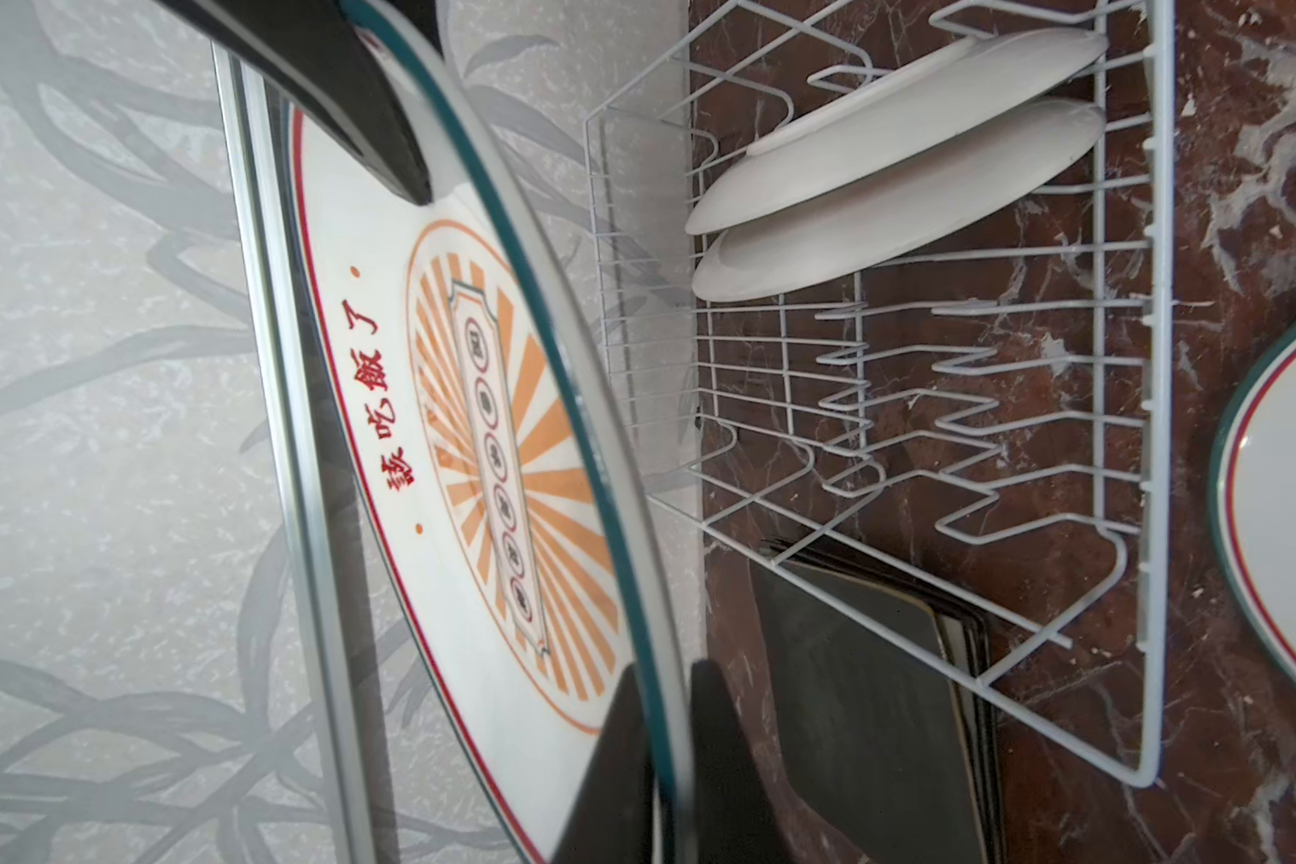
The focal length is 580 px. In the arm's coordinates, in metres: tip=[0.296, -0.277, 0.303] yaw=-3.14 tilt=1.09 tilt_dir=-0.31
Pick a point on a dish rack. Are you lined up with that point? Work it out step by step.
Dish rack: pixel (891, 393)
Going straight down, the gripper lands at: (1279, 437)
Offset right in the image ≈ -0.202 m
Offset up in the image ≈ -0.027 m, after correcting for the viewing angle (in raw pixels, the point is above the landing spot)
Image right, in the arm's axes = (cos(yaw), sin(yaw)) = (cos(-3.14), sin(-3.14)) = (-1.000, -0.002)
Image up, in the arm's axes = (-sin(yaw), cos(yaw)) = (0.002, -1.000)
Move = offset right * image right + offset up * image up = -0.202 * (-1.000, -0.002) + (-0.027) * (0.002, -1.000) = (0.202, 0.027) m
Target = tip + move = (0.296, -0.277) + (0.202, 0.027) = (0.498, -0.250) m
Length of the move = sqrt(0.202^2 + 0.027^2) = 0.204 m
Lined up (within 0.02 m)? 0.204 >= 0.02, so no
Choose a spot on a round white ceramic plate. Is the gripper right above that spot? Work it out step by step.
Round white ceramic plate: pixel (902, 207)
Going straight down, the gripper lands at: (1279, 437)
Offset right in the image ≈ -0.076 m
Offset up in the image ≈ 0.081 m
Image right, in the arm's axes = (cos(yaw), sin(yaw)) = (cos(-3.14), sin(-3.14)) = (-1.000, -0.002)
Image up, in the arm's axes = (-sin(yaw), cos(yaw)) = (0.002, -1.000)
Move = offset right * image right + offset up * image up = -0.076 * (-1.000, -0.002) + 0.081 * (0.002, -1.000) = (0.076, -0.081) m
Target = tip + move = (0.296, -0.277) + (0.076, -0.081) = (0.372, -0.358) m
Length of the move = sqrt(0.076^2 + (-0.081)^2) = 0.111 m
Lined up (within 0.02 m)? 0.111 >= 0.02, so no
